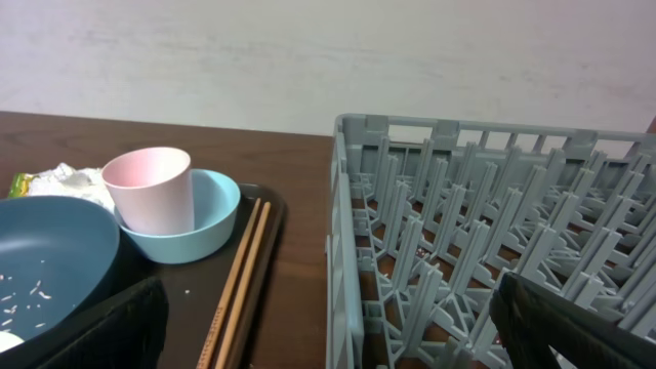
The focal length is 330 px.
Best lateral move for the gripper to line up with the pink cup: left.
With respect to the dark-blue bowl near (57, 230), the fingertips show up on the right side of the frame.
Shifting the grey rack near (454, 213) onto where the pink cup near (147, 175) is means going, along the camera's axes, 0.296 metres to the left, 0.036 metres up and 0.002 metres forward.
